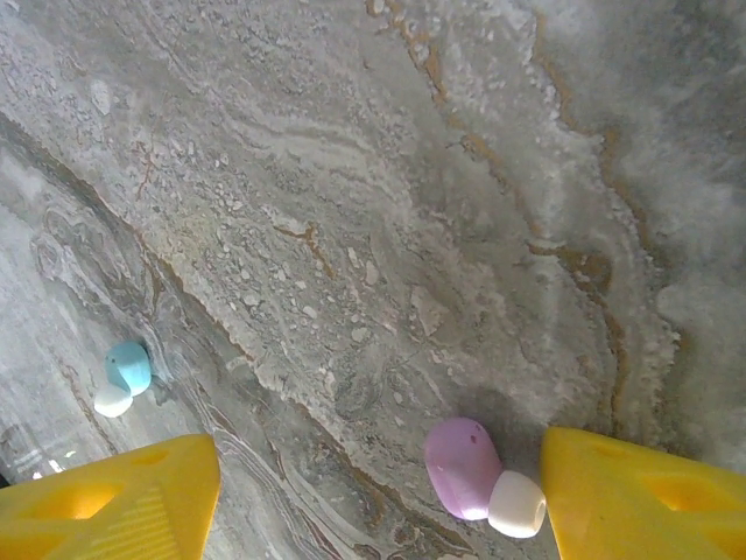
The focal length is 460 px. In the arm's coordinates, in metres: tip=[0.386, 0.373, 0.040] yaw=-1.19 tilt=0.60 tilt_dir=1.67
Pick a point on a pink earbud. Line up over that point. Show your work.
Pink earbud: at (466, 467)
Where the gripper would land: (424, 408)
Error right in the image ≈ 0.015 m
Error up in the image ≈ -0.003 m
Image right, in the arm's axes = (cos(yaw), sin(yaw)) = (cos(-1.19), sin(-1.19)) = (0.372, -0.928)
Image up, in the arm's axes = (-sin(yaw), cos(yaw)) = (0.928, 0.372)
Move = error right * image right + error up * image up = 0.015 * (0.372, -0.928) + (-0.003) * (0.928, 0.372) = (0.003, -0.015) m
Target = tip + move = (0.386, 0.373) + (0.003, -0.015) = (0.389, 0.358) m
Distance to move = sqrt(0.003^2 + (-0.015)^2) = 0.015 m
Lined up to begin with (within 0.02 m)? 0.015 < 0.02, so yes
